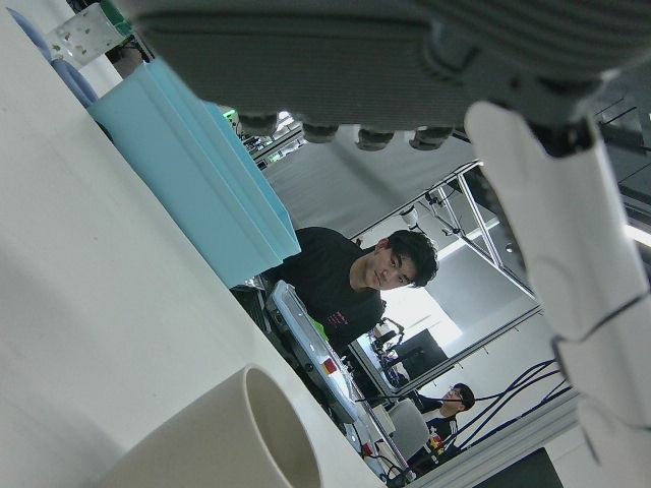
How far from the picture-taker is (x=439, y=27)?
70mm

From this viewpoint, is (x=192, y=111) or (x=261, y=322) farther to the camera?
(x=261, y=322)

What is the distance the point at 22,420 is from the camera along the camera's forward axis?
0.235 m

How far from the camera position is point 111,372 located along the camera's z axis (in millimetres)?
324

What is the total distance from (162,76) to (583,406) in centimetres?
60.0

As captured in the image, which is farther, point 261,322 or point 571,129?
point 261,322

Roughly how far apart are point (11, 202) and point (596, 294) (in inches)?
14.38

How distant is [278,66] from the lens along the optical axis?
0.081 metres

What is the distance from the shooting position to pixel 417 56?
77 mm

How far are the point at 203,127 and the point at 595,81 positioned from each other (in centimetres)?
59.1

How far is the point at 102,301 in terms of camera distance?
363mm

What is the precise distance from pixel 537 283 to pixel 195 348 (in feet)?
1.415

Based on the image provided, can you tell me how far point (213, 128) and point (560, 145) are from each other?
0.585m

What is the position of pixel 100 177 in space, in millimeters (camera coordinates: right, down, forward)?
(-237, -68, 491)

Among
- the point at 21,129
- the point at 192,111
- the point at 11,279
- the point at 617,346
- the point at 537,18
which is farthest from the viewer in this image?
the point at 192,111

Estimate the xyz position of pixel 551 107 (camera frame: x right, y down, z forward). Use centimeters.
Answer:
(3.3, -2.0, 7.0)

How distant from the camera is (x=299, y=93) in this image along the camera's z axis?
87mm

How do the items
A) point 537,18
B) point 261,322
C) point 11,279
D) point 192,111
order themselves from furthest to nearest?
1. point 261,322
2. point 192,111
3. point 11,279
4. point 537,18

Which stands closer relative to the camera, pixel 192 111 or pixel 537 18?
pixel 537 18

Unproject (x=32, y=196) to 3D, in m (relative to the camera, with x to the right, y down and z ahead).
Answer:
(-0.223, -0.034, 0.355)

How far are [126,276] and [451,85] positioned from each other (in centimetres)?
39.8

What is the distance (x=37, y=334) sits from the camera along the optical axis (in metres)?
0.279

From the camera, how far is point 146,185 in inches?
24.24
